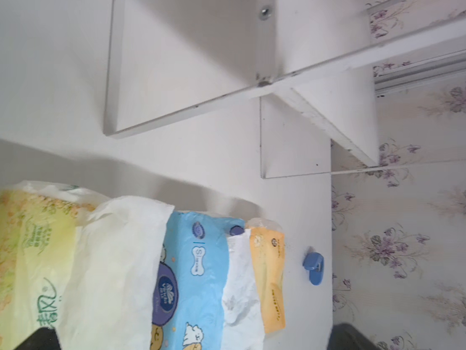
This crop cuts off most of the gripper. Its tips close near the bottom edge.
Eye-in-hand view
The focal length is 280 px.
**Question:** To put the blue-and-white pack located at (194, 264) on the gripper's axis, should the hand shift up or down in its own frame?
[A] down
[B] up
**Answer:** [A] down

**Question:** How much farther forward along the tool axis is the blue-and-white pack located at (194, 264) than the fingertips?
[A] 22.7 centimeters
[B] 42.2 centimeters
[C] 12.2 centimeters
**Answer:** [C] 12.2 centimeters

